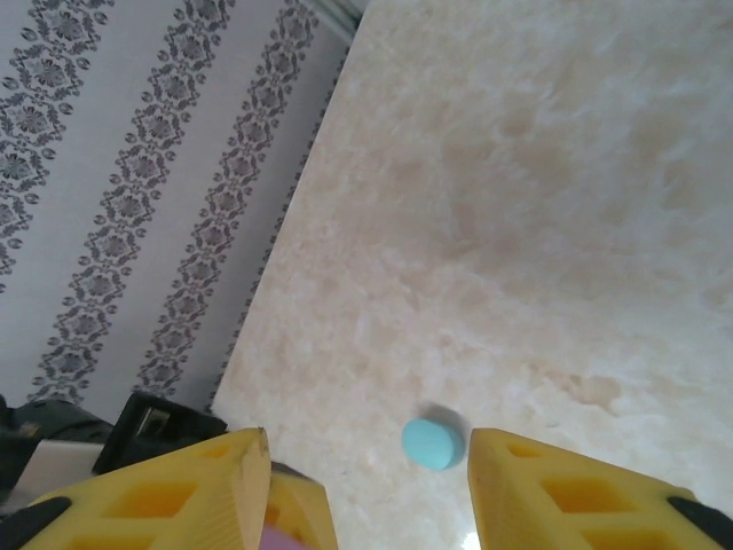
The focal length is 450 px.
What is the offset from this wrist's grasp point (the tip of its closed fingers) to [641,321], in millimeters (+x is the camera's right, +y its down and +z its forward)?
(214, -3, 254)

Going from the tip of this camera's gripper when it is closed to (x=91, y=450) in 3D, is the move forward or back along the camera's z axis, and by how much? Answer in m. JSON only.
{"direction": "forward", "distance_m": 0.085}

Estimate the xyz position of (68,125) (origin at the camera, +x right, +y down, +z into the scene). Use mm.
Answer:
(-375, -194, 560)

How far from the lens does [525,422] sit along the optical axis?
0.388m

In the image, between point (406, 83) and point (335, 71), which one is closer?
point (406, 83)

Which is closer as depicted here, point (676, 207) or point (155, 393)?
point (676, 207)

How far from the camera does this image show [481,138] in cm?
49.6

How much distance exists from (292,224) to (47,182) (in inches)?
12.67

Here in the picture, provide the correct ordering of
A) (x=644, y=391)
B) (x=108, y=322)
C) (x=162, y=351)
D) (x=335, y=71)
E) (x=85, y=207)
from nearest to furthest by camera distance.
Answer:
(x=644, y=391)
(x=85, y=207)
(x=108, y=322)
(x=162, y=351)
(x=335, y=71)

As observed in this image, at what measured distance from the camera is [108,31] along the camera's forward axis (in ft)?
1.842

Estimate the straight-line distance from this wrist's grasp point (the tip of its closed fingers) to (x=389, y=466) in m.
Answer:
0.411

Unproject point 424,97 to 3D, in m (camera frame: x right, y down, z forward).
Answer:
(0.074, -0.232, 0.574)

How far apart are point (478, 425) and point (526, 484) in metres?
0.373

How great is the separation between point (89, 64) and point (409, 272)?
47.6 centimetres

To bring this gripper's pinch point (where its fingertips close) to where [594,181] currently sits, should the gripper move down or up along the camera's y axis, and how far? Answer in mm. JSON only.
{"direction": "up", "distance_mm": 123}

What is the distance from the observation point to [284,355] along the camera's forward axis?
0.636 meters

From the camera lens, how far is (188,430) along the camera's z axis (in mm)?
194

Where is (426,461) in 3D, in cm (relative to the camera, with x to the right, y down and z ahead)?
(5.5, 16.8, 41.6)

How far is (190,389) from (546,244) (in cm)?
62.8

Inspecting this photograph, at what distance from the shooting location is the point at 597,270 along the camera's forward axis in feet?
1.244

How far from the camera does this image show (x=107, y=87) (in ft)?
1.892

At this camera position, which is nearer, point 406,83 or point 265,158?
point 406,83

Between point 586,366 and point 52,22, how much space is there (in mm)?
683

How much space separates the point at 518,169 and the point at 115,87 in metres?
0.517

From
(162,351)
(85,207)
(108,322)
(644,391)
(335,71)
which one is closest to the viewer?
(644,391)

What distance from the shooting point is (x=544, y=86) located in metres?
0.458

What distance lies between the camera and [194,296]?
0.732 metres
